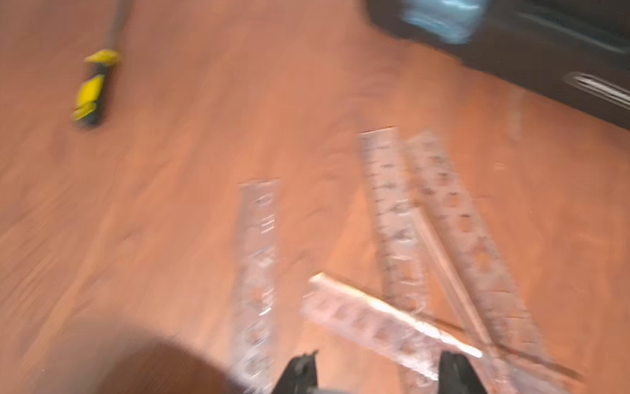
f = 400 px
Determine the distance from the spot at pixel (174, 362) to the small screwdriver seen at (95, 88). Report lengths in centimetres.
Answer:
21.7 cm
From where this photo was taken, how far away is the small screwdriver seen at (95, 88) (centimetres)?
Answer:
36.4 cm
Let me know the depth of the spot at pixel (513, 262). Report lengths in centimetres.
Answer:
30.0 cm
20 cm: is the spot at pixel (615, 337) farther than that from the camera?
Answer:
Yes
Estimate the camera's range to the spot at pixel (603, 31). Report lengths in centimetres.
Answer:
18.7 cm
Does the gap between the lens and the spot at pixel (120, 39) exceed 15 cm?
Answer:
Yes
